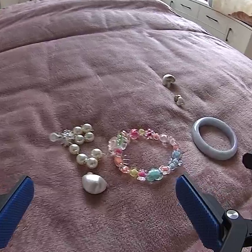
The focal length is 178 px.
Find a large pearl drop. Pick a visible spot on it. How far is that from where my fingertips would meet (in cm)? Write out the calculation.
Where the fingertips would meet: at (102, 173), depth ~ 13.1 cm
Large pearl drop: at (94, 183), depth ~ 15.8 cm
Forward = object depth - fingertip depth = 15.8 - 13.1 = 2.7 cm
Right of the fingertips ~ -0.7 cm
Down from the fingertips ~ 1.7 cm
Straight-line distance = sqrt(forward**2 + right**2 + down**2) = sqrt(2.7**2 + (-0.7)**2 + 1.7**2) = 3.3 cm
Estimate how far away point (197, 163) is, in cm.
18.2
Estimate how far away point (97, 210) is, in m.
0.148
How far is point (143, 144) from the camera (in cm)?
20.1
